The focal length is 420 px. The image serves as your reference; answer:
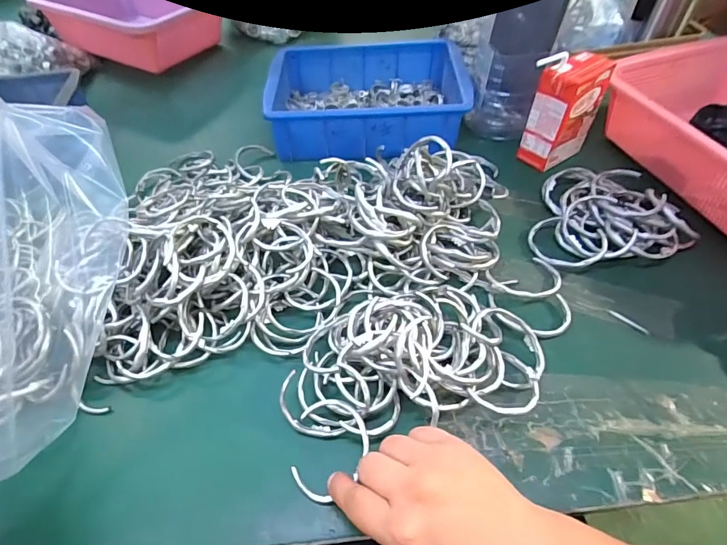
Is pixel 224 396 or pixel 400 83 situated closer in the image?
pixel 224 396

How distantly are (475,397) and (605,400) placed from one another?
0.338 feet

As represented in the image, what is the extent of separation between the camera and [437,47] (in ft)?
1.90

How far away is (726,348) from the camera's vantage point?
14.75 inches

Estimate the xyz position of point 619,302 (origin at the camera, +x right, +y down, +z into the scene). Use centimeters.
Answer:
(22.4, 2.7, 40.4)

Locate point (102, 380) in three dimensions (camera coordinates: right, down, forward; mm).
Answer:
(-225, 93, 340)

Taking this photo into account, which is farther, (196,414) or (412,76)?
(412,76)

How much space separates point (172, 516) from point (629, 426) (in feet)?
1.11

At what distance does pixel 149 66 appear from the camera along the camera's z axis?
647 millimetres

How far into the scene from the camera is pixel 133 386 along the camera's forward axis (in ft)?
1.12

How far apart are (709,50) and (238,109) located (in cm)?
58.8

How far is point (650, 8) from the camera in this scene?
0.58m

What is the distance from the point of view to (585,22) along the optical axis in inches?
24.68

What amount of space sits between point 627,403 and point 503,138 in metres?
0.34

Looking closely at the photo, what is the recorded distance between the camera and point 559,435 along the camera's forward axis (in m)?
0.33

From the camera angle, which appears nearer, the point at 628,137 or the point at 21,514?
the point at 21,514

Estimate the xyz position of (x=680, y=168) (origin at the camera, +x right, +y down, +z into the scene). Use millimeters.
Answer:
(310, -103, 456)

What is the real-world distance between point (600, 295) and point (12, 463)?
478 mm

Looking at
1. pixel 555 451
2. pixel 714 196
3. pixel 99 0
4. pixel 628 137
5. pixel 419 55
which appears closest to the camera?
pixel 555 451

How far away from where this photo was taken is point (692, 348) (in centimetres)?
36.8

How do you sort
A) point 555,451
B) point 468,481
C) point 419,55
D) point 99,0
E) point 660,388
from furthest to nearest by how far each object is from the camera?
point 99,0 → point 419,55 → point 660,388 → point 555,451 → point 468,481

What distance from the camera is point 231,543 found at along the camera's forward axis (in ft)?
0.91

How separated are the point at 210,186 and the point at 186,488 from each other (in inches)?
12.54
